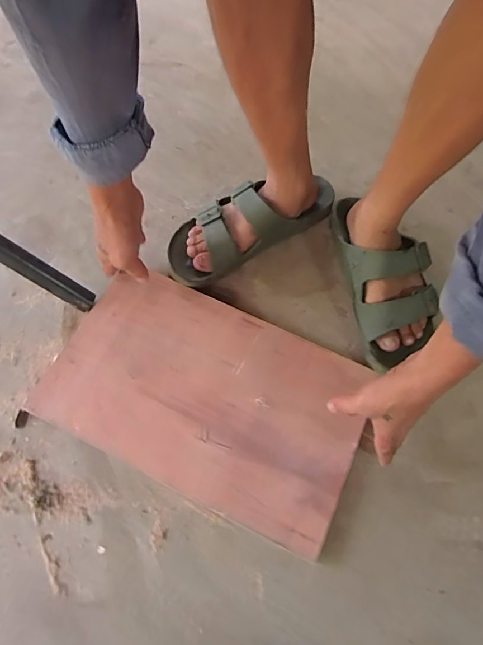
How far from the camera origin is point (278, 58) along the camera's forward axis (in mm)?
399

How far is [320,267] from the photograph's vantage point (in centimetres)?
65.8

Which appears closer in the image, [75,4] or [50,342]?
[75,4]

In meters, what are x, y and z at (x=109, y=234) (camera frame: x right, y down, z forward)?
(-0.147, -0.097, 0.464)

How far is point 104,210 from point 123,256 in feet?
0.178

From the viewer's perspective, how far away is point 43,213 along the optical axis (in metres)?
0.685

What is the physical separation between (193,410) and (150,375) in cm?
7.3

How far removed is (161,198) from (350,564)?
59.9cm

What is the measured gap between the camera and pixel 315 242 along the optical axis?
26.68 inches

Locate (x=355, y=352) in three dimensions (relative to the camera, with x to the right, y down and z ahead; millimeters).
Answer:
(160, 42, 584)

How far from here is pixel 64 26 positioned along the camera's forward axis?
0.276 m

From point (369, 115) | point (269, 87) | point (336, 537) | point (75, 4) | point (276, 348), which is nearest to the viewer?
point (75, 4)

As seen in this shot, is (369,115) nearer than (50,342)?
No

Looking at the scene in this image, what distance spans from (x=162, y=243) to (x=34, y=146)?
306 mm

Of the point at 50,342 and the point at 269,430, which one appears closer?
the point at 269,430

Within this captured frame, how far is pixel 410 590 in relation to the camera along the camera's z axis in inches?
18.30

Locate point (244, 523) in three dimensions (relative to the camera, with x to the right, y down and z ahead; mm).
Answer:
(3, 228, 474)

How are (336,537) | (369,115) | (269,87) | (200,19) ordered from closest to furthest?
(269,87) < (336,537) < (369,115) < (200,19)

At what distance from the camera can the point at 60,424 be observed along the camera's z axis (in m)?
0.508

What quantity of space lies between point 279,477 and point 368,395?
161mm

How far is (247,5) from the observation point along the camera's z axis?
35.7 cm

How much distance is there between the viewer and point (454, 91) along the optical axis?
1.168 feet

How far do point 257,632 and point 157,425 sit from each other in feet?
0.812
